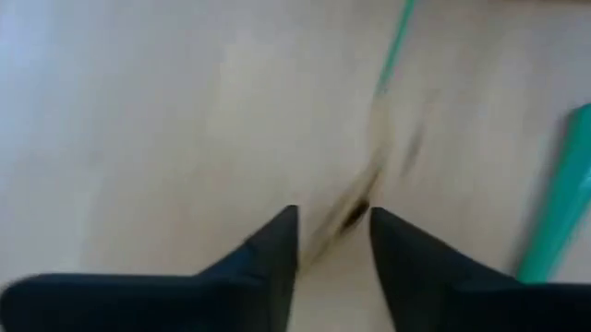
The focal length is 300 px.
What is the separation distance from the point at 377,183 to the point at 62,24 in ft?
0.60

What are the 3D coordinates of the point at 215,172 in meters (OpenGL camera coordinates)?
(-0.038, -0.002, -0.137)

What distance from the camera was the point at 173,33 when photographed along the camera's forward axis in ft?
0.49

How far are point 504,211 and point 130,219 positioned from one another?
0.548 feet

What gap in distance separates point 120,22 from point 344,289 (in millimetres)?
172

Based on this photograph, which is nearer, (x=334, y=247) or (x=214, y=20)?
(x=334, y=247)

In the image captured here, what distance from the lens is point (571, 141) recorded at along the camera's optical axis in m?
0.12

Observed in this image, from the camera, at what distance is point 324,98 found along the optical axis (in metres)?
0.14

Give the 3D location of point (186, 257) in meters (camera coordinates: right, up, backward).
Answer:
(-0.051, -0.040, -0.135)

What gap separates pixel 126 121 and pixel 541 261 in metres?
0.20

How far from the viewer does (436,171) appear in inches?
5.15

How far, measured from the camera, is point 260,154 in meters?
0.14

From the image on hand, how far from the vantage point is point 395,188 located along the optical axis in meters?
0.13

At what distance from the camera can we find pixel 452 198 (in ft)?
0.42

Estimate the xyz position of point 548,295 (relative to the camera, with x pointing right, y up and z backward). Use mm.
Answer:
(30, -15, -36)

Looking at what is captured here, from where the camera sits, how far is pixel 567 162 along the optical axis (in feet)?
0.40

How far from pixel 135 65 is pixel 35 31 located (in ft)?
0.21

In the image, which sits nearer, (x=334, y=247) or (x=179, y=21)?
(x=334, y=247)

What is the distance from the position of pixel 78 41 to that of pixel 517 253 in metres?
0.23

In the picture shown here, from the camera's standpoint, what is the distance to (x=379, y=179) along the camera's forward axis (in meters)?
0.13
